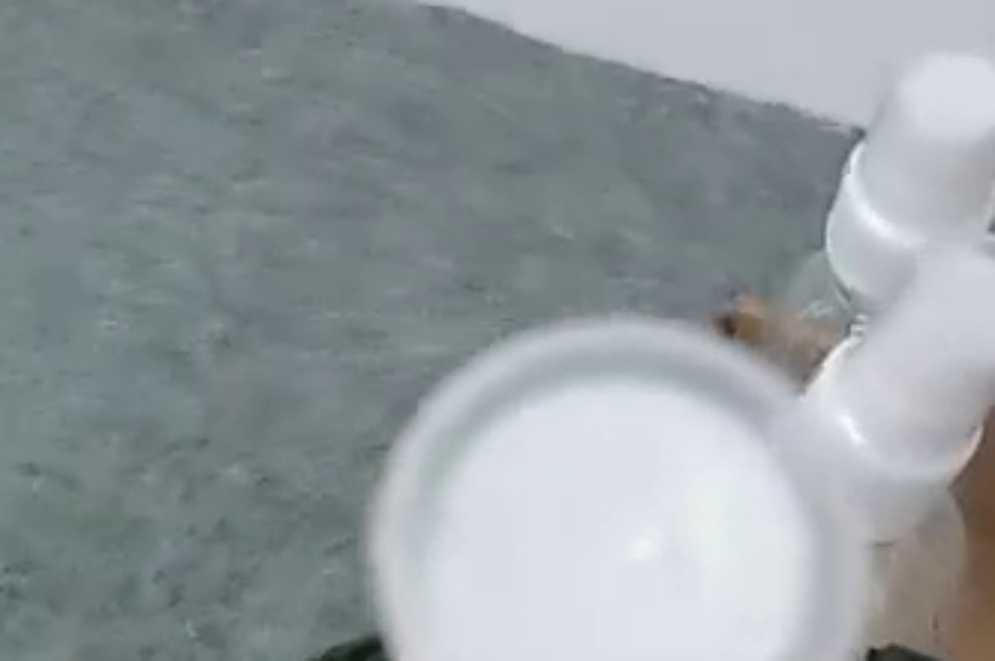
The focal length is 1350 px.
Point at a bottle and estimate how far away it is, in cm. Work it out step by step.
Pixel: (921, 172)
Edge pixels: (842, 171), (976, 238)
Apparent span = √((976 − 842)² + (238 − 171)²) = 150 px
Physical span ≈ 2.2 cm
Depth = focal length × physical span ÷ apparent span = 1350 × 2.2 ÷ 150 = 19.8 cm
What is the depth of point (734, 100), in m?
0.415
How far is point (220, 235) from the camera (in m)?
0.388
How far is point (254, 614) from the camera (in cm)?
31.1
